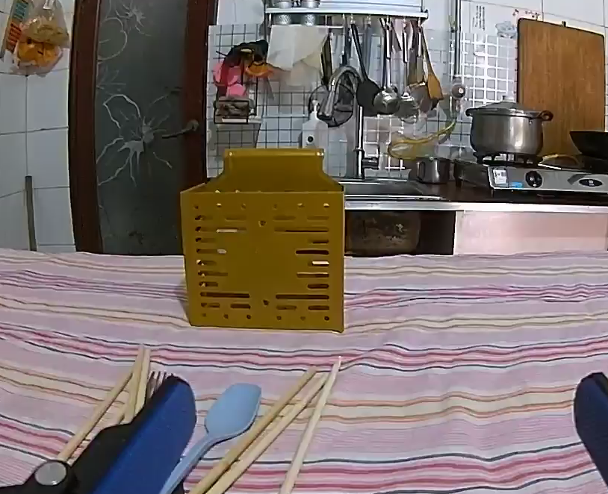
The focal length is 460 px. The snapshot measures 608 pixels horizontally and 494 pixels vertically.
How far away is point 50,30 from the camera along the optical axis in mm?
1522

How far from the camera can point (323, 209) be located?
0.41 meters

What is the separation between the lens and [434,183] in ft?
5.14

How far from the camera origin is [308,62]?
1.51 metres

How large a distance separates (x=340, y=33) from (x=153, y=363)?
1494mm

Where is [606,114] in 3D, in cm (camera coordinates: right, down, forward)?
(128.9, -58.7, 162.6)

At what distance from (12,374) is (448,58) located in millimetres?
1709

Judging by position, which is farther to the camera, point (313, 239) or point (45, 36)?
point (45, 36)

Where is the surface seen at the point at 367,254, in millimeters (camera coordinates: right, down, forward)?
(181, 20, 1300)

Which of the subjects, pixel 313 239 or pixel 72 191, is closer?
pixel 313 239

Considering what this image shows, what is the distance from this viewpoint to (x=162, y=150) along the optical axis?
1760mm

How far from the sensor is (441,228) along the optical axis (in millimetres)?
1246

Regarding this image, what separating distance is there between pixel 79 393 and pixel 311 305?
222 mm

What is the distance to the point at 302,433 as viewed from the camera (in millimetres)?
272

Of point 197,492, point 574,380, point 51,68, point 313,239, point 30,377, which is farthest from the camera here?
point 51,68

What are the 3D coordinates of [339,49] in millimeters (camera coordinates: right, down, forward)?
(111, -719, 1570)

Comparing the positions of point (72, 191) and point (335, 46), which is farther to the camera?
point (72, 191)

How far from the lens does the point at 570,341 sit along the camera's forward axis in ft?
1.17

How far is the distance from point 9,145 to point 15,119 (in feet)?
0.38

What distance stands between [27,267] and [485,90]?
1.65 meters

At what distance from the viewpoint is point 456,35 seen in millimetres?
1568

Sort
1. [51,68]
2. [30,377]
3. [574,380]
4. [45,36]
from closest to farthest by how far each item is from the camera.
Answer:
[574,380] < [30,377] < [45,36] < [51,68]

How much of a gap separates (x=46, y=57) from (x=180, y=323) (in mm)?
1745
